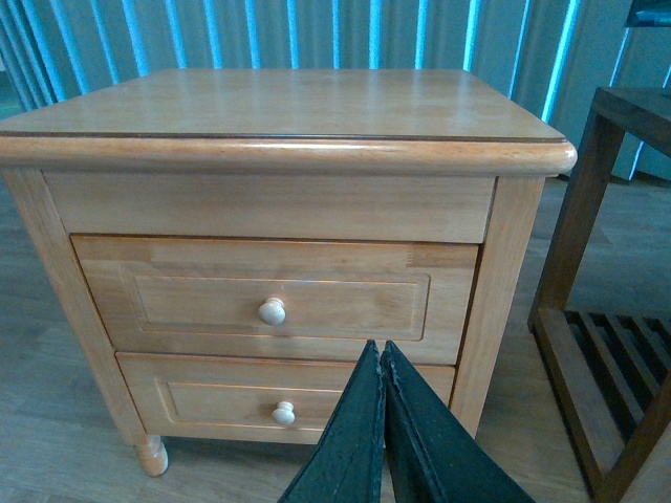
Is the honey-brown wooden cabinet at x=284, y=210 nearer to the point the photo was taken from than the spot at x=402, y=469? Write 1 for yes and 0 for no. 0
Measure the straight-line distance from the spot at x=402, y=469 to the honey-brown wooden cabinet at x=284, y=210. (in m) 0.287m.
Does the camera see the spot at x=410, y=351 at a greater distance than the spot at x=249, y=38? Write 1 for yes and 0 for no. 0
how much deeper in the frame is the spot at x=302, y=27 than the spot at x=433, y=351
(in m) 0.996m.
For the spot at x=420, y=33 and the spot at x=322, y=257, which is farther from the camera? The spot at x=420, y=33.
